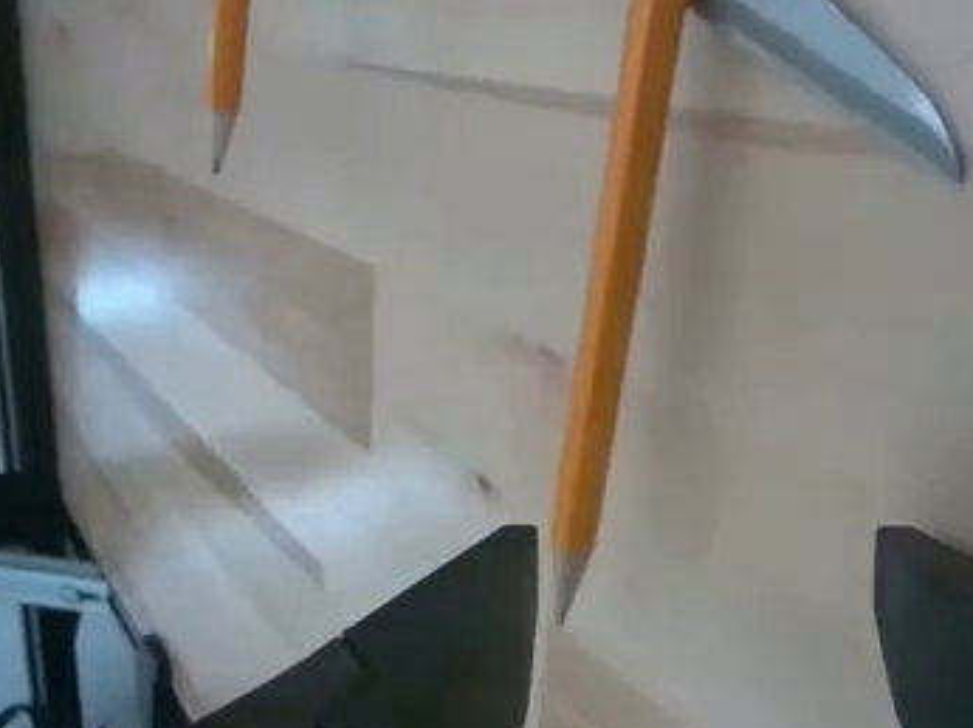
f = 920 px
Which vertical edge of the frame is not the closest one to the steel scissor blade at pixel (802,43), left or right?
left
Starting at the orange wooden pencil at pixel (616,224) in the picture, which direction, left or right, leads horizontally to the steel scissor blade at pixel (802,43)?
right
